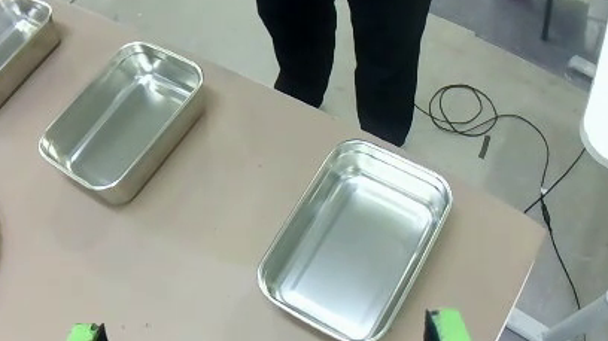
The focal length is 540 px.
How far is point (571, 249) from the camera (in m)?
1.35
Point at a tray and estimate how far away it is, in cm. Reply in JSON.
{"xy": [344, 259], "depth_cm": 52.6}
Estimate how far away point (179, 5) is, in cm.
201.0
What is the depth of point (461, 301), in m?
0.49
